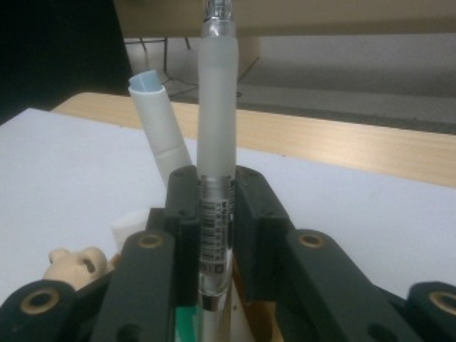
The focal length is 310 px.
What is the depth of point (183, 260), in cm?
7.4
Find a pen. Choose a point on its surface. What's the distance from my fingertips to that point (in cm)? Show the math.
Where the fingertips would meet: at (210, 189), depth ≈ 11.2 cm
Pen: at (217, 67), depth ≈ 8.7 cm
Forward = object depth - fingertip depth = 8.7 - 11.2 = -2.5 cm
Right of the fingertips ≈ 0.0 cm
Down from the fingertips ≈ -3.6 cm
Distance = √(forward² + right² + down²) = √((-2.5)² + 0.0² + (-3.6)²) = 4.4 cm
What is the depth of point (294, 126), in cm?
34.5
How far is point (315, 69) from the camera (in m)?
1.845
